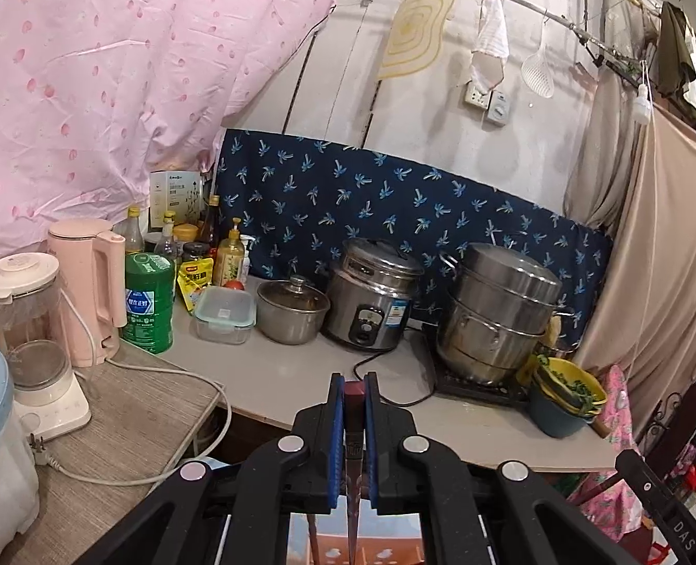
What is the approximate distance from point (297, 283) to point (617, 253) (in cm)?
108.0

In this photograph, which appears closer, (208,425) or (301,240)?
(208,425)

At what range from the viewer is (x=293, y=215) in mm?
1051

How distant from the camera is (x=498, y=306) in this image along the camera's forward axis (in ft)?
2.199

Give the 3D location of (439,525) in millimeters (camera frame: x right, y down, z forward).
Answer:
(17, 46, 46)

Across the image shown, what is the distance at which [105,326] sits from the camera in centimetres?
45.0

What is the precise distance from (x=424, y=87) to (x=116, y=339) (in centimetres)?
117.4

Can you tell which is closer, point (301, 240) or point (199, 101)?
point (199, 101)

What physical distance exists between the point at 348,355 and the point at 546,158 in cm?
102.8

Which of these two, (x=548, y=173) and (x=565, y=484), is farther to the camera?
(x=548, y=173)

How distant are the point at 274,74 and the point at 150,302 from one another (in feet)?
3.036

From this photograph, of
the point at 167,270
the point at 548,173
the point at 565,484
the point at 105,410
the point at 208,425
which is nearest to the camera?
the point at 105,410

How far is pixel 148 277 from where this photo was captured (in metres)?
0.513

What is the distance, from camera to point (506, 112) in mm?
931

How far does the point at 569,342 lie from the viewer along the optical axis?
923mm

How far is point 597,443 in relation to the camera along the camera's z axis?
62.9cm

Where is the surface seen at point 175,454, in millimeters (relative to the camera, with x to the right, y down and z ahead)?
(-243, 236, 351)

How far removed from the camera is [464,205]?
959 millimetres

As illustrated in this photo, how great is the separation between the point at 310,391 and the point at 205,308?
310 mm

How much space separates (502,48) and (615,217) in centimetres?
74.3

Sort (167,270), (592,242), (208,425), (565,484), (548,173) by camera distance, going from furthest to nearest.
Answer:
1. (548,173)
2. (592,242)
3. (565,484)
4. (167,270)
5. (208,425)

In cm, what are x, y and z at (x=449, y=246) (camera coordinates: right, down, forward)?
(32.9, -11.9, 100.5)

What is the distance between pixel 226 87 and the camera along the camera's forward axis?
756mm
